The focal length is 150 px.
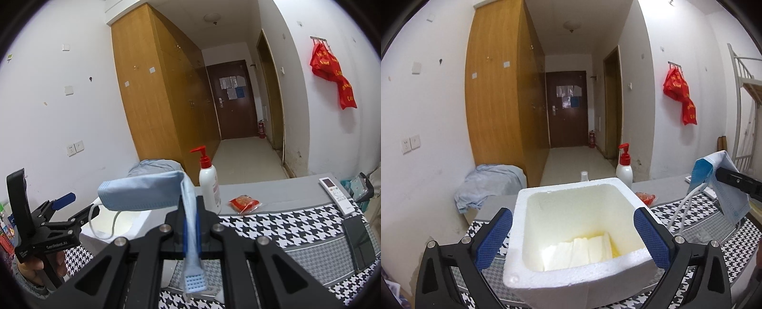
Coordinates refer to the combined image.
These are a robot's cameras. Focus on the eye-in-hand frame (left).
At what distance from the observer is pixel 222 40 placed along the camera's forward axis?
8.237 feet

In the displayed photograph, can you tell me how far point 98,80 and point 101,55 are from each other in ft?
1.179

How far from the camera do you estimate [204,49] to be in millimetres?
2978

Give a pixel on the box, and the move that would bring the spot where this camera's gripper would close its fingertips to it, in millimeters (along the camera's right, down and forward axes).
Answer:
(138, 221), offset (-80, 54, 69)

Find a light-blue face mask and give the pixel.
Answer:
[143, 195]

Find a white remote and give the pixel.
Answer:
[335, 194]

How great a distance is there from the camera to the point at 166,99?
1327 mm

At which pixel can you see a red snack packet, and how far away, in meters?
[244,202], 0.379 meters

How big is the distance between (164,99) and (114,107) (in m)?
0.575

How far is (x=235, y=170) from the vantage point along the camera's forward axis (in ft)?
7.086

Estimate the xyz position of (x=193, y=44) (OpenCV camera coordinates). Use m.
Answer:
(0.063, -2.546, 2.434)

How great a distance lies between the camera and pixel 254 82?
9.749 feet

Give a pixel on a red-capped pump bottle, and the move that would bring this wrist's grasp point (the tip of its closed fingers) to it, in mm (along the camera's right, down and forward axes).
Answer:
[210, 185], offset (46, 22, 224)

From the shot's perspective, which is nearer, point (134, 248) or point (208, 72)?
point (134, 248)

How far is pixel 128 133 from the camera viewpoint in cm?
158.6

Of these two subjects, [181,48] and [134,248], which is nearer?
[134,248]

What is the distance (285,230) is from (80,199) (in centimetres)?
135.6

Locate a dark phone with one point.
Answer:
[359,243]

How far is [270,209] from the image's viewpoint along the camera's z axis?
35.0 cm

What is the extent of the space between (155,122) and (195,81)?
1.281 meters

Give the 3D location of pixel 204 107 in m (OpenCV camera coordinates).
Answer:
(0.257, -1.036, 2.610)

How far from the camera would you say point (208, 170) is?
353mm

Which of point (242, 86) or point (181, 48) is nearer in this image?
point (181, 48)
